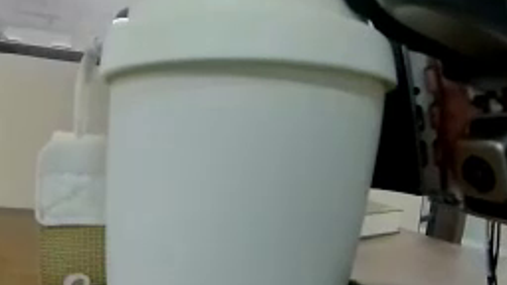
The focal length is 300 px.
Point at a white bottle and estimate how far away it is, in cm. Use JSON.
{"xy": [240, 236], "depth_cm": 5.4}
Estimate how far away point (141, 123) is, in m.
0.06
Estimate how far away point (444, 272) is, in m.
0.34
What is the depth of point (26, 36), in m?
4.92
